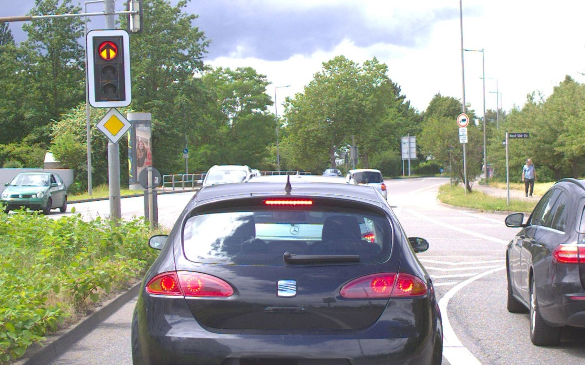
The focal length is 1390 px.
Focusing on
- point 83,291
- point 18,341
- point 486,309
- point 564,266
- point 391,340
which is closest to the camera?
point 391,340

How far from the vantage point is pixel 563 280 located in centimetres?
1104

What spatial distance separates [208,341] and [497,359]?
187 inches

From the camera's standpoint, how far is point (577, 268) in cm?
1094

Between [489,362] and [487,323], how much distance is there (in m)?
3.07

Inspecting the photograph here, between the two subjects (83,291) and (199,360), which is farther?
(83,291)

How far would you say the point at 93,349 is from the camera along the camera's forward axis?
11.7 m

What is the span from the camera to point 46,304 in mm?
11542

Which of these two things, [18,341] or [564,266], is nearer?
[18,341]

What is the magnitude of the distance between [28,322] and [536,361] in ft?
13.7

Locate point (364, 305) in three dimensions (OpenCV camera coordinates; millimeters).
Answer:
(376, 641, 7269)

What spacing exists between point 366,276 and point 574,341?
192 inches

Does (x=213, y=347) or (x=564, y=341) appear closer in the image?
(x=213, y=347)

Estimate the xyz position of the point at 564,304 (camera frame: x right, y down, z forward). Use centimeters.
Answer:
(215, 96, 1096)

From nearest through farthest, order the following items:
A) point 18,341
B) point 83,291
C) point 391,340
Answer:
point 391,340 < point 18,341 < point 83,291

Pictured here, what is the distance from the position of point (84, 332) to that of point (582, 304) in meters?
4.34

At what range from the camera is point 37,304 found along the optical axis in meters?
11.1

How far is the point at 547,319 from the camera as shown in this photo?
39.5 ft

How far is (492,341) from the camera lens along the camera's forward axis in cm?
1280

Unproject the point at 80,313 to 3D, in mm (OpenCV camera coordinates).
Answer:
(-1939, 1190, 12708)

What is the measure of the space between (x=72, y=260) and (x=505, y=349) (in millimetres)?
6185

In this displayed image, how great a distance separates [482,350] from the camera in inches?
475

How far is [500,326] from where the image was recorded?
13.8 metres
